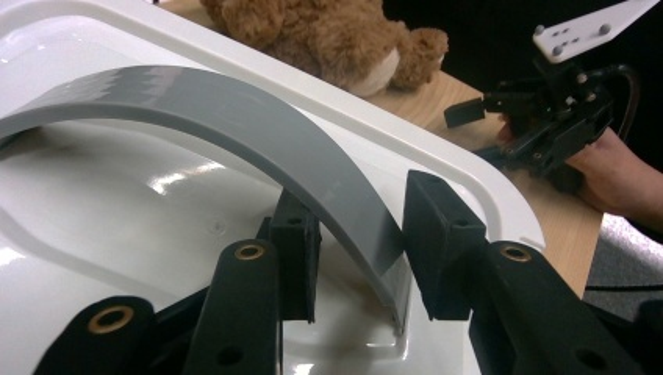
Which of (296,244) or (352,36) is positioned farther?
(352,36)

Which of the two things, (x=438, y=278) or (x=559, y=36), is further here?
(x=559, y=36)

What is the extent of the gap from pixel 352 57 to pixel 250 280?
229 millimetres

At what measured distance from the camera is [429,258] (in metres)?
0.086

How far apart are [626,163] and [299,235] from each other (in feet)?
1.151

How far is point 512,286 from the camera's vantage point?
0.062 meters

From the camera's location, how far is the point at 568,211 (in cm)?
33.9

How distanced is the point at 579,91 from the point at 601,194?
115 millimetres

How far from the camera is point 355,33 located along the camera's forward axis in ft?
0.870

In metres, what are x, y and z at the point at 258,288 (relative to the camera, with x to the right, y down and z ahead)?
(-0.013, 0.018, 0.061)

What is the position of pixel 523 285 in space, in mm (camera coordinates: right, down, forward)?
(35, 18, 62)

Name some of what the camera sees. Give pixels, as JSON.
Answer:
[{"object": "white box", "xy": [94, 203]}, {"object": "grey handle", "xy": [235, 117]}]

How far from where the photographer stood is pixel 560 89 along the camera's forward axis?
278mm

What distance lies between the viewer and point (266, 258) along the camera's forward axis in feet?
0.225

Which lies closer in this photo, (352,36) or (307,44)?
(352,36)

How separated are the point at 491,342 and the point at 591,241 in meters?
0.335

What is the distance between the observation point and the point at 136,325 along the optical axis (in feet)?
0.176

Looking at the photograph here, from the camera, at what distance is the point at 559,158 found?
0.900 ft
